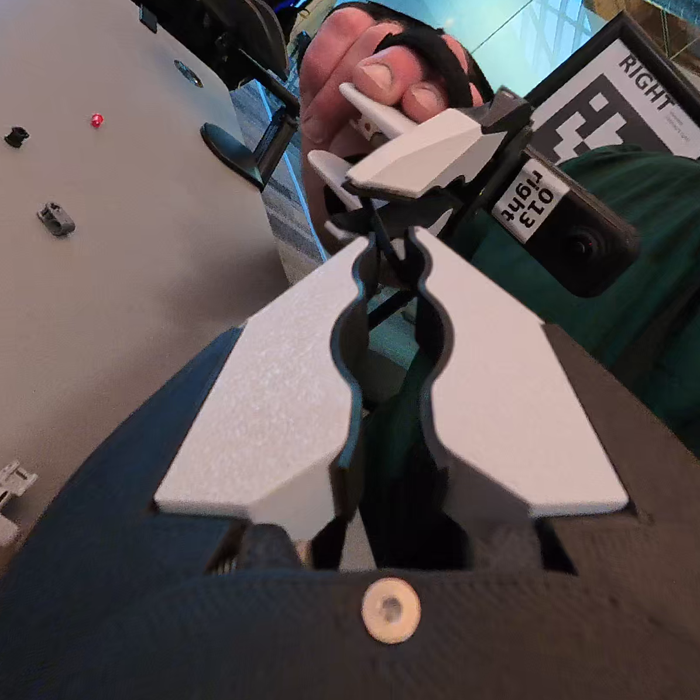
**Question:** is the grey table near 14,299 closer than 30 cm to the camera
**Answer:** Yes.

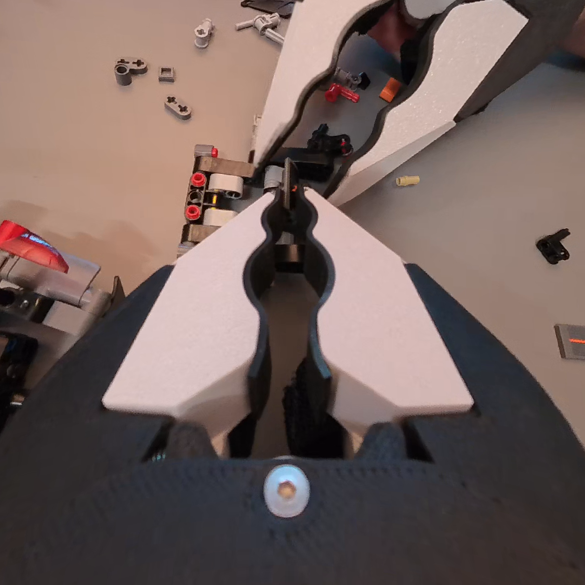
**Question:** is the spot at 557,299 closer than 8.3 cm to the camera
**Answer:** No.

